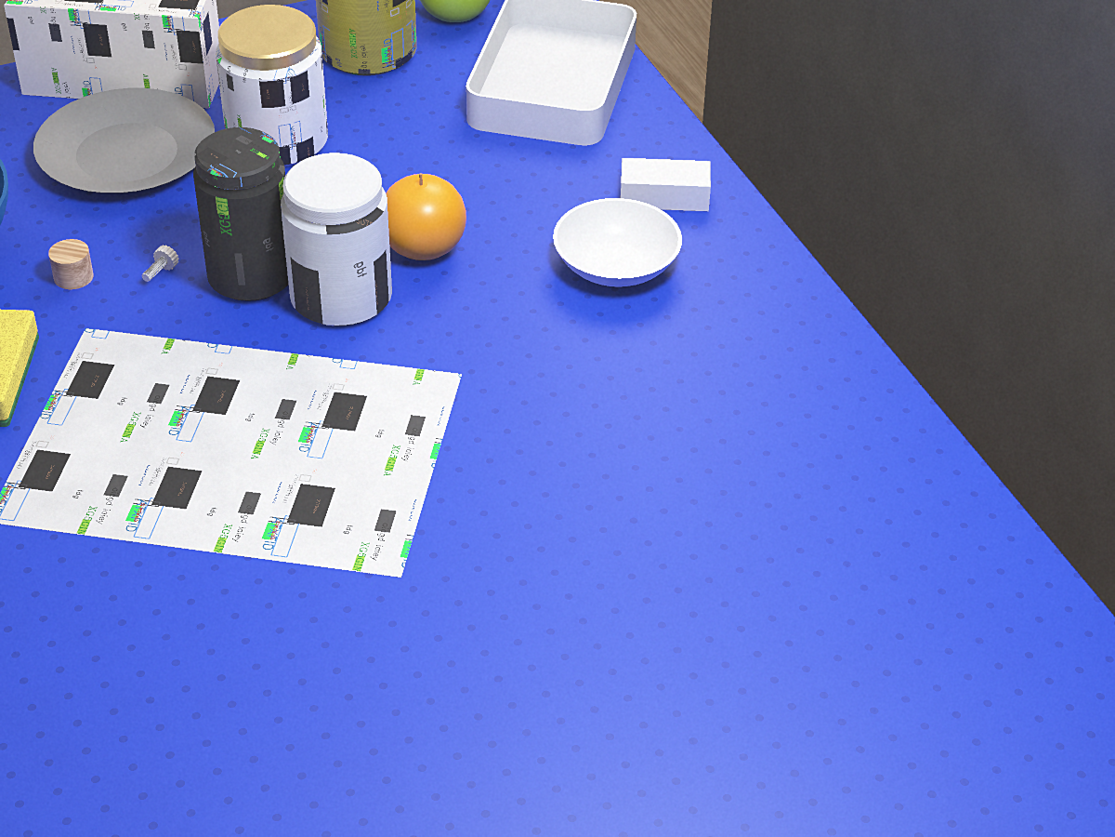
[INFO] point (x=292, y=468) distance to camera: 1.43 m
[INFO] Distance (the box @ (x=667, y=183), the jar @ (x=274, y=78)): 0.33 m
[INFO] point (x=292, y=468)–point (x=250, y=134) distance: 0.27 m
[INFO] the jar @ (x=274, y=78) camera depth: 1.62 m
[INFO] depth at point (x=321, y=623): 1.32 m
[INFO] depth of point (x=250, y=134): 1.51 m
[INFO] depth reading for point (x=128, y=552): 1.36 m
